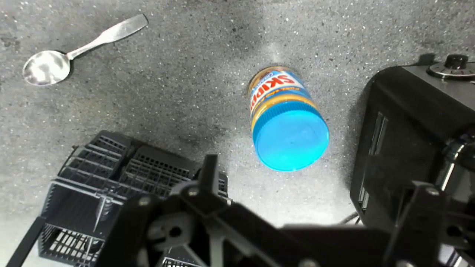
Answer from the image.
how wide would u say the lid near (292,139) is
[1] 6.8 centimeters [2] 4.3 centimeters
[1]
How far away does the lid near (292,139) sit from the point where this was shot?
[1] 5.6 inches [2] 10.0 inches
[2]
